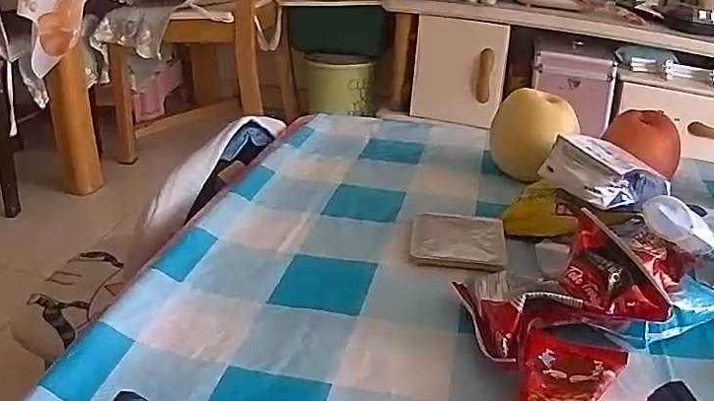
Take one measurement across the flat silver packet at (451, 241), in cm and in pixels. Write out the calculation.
Actual span: about 6.5 cm
Endpoints: (410, 238), (506, 246)
Span in the image = sqrt((506 - 410)^2 + (246 - 238)^2) = 96 px
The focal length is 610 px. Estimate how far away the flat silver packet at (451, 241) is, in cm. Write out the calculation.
Depth = focal length * actual span / span in the image = 610 * 6.5 / 96 = 41.3 cm
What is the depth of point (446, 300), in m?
0.357
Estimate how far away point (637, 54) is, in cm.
150.1
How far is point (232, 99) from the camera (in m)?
2.028
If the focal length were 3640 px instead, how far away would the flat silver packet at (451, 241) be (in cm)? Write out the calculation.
Depth = focal length * actual span / span in the image = 3640 * 6.5 / 96 = 246.5 cm
